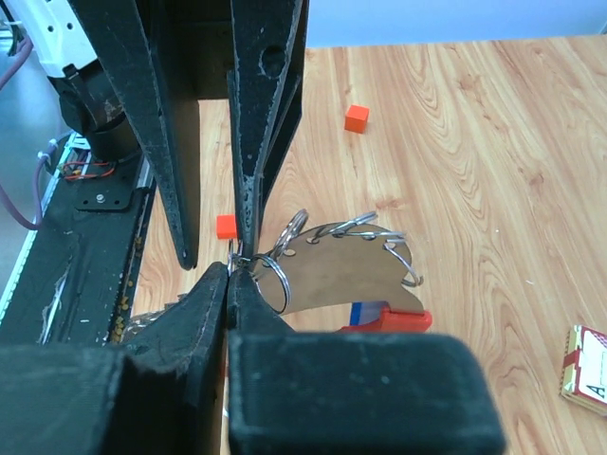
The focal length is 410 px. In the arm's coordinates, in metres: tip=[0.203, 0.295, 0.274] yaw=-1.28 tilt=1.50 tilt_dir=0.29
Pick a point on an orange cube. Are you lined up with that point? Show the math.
Orange cube: pixel (357, 118)
Spot straight below the gripper: (250, 416)
Error right in the picture ≈ 0.143 m
Error up in the picture ≈ 0.354 m
Picture right, in the arm's axes = (cos(yaw), sin(yaw)) = (cos(-1.28), sin(-1.28)) = (0.287, -0.958)
Picture up, in the arm's axes = (-sin(yaw), cos(yaw)) = (0.958, 0.287)
Move = error right · picture right + error up · picture up = 0.143 · (0.287, -0.958) + 0.354 · (0.958, 0.287) = (0.380, -0.035) m
Goal = tip + move = (0.203, 0.295) + (0.380, -0.035) = (0.583, 0.260) m
Length of the move = √(0.380² + (-0.035)²) = 0.382 m
Lined up (within 0.02 m)? 0.382 ≥ 0.02, so no
